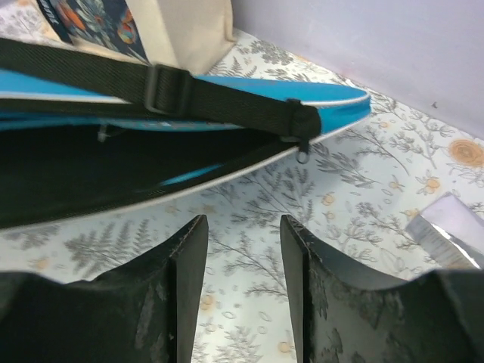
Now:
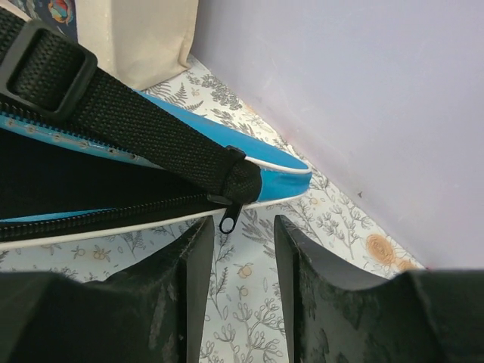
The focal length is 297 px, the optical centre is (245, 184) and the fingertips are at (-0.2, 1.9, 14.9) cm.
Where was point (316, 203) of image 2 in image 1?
[386, 125]
